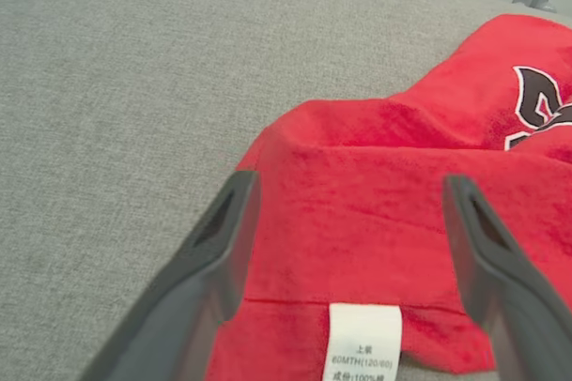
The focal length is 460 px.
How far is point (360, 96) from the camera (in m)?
0.261
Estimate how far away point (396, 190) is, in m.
0.179
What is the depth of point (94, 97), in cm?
22.9
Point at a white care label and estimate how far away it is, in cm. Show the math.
Location: (364, 325)
Endpoints: (328, 348), (399, 355)
Size in the image = sqrt((399 - 328)^2 + (355 - 348)^2) = 71 px
Physical size ≈ 2.5 cm
Distance = focal length * physical size / size in the image = 460 * 2.5 / 71 = 16.2 cm
